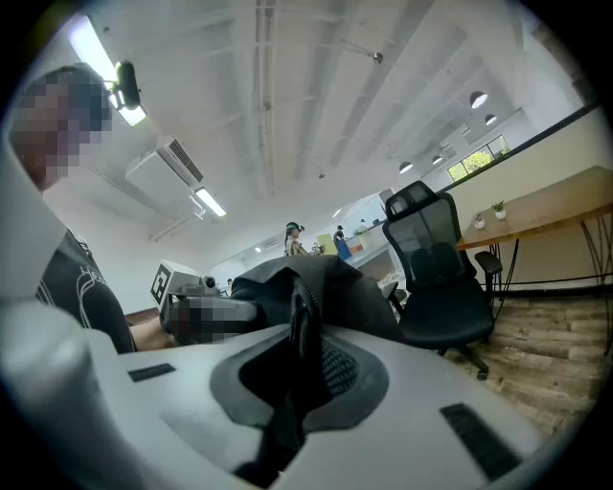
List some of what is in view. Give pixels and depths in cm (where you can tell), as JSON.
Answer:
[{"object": "chair", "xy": [442, 282]}, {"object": "bag", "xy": [305, 359], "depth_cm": 9.2}]

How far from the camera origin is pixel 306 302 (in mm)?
105

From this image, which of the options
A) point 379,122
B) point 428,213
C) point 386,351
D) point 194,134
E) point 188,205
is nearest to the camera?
point 386,351

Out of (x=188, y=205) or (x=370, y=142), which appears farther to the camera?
(x=370, y=142)

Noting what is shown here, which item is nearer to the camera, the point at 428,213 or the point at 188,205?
the point at 428,213

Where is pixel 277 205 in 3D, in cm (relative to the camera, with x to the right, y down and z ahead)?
(-90.0, -123.9, 419.2)

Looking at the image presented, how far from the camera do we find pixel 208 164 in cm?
210.0

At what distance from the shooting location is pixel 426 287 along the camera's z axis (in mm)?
807

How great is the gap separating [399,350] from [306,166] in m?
4.233

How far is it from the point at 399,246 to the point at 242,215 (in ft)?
13.124

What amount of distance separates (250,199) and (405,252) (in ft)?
12.882

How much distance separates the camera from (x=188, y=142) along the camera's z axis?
1.506 metres

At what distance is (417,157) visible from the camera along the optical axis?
14.190ft

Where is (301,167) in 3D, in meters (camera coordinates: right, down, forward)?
(-0.165, -2.127, 3.621)

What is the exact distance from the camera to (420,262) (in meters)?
0.845

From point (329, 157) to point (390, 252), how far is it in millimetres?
3282

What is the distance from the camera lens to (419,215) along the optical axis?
834 mm

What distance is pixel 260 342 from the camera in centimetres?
7.6
